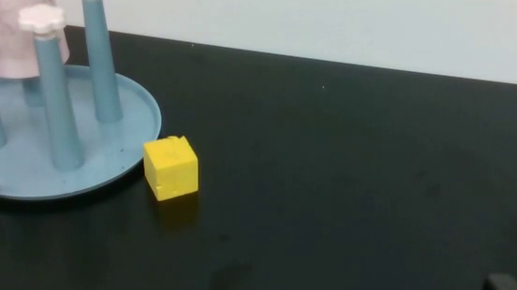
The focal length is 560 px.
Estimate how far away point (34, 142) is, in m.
0.361
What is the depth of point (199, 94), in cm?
43.3
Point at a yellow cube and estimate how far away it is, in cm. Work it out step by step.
Position in the image: (171, 166)
Endpoints: (164, 138), (178, 195)
Span in pixels = sqrt((178 - 164)**2 + (195 - 138)**2) = 59 px
Real span ~ 3.7 cm
Depth = focal length * real span / span in pixels = 560 * 3.7 / 59 = 35.1 cm
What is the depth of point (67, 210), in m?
0.329
